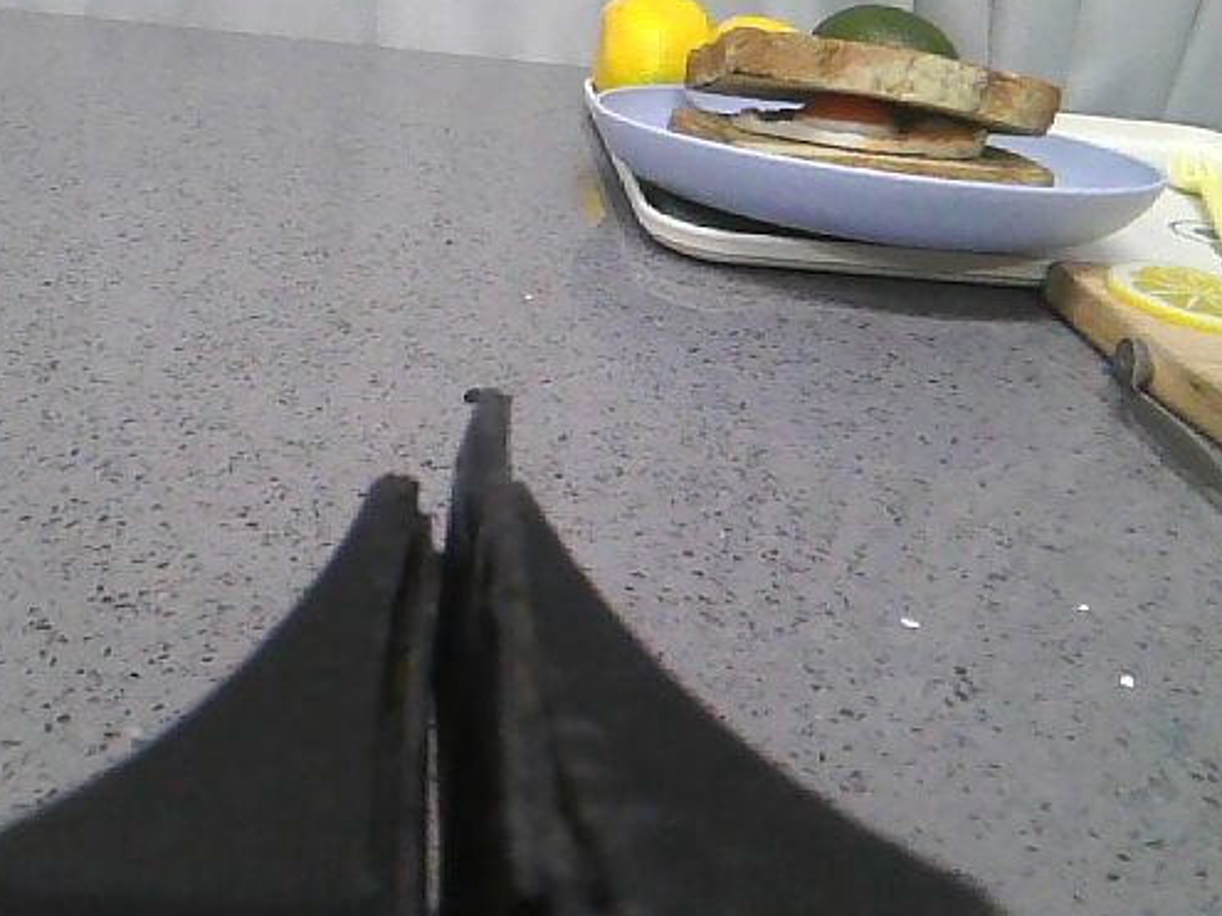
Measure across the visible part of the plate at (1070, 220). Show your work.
True size ≈ 19.5 cm
Opposite edges: (606, 142), (1145, 211)
Size in pixels = √((1145 - 606)² + (211 - 142)²) = 543 px
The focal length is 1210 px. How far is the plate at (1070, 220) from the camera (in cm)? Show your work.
Depth = focal length × true size / size in pixels = 1210 × 19.5 / 543 = 43.5 cm
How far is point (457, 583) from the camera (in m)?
0.11
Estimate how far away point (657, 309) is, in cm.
41.7
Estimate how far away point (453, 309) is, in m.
0.40
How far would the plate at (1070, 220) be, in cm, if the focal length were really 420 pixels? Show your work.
Depth = focal length × true size / size in pixels = 420 × 19.5 / 543 = 15.1 cm
